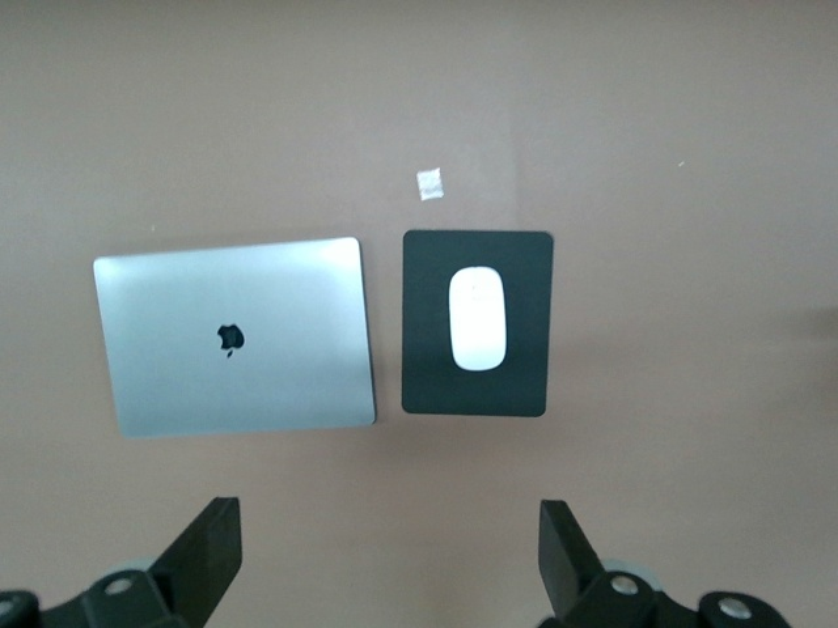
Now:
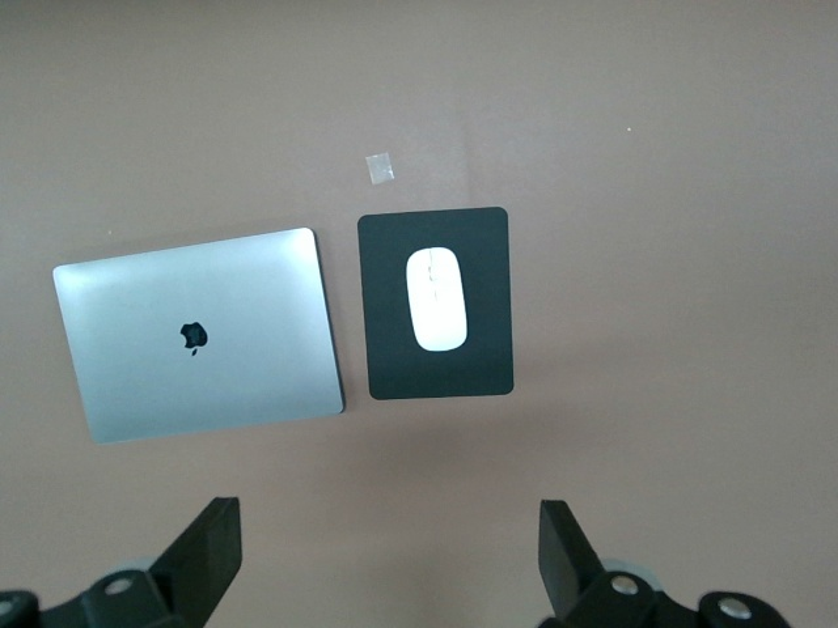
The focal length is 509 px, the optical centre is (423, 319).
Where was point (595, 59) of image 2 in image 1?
[654, 91]
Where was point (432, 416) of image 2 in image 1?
[462, 433]
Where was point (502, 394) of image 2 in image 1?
[533, 416]
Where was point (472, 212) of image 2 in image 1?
[518, 235]
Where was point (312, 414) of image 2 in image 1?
[343, 423]
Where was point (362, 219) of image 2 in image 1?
[407, 233]
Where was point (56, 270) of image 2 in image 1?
[97, 262]
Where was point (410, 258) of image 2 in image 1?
[454, 276]
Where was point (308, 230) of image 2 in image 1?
[353, 240]
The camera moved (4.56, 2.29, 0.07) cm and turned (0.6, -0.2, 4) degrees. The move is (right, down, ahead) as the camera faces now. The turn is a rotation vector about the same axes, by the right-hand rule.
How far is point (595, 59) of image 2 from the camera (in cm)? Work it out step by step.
Same point in image 1: (654, 91)
Lens distortion: small
Without the rotation = (654, 91) rotated by (-0.6, 0.2, -4) degrees = (639, 81)
Parallax in x = 639 − 595 = 44 px
Pixels from centre = 639 − 423 = 216 px
Depth = (focal length × move right − pixels from centre × move ahead) / parallax = (509 × 4.56 − 216 × 0.07) / 44 = (2321.04 − 15.12) / 44 = 2305.92 / 44 = 52.4 cm
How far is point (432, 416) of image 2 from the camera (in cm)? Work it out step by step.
Same point in image 1: (462, 433)
Lens distortion: small
Without the rotation = (462, 433) rotated by (-0.6, 0.2, -4) degrees = (472, 436)
Parallax in x = 472 − 432 = 40 px
Pixels from centre = 472 − 423 = 49 px
Depth = (focal length × move right − pixels from centre × move ahead) / parallax = (509 × 4.56 − 49 × 0.07) / 40 = (2321.04 − 3.43) / 40 = 2317.61 / 40 = 57.9 cm
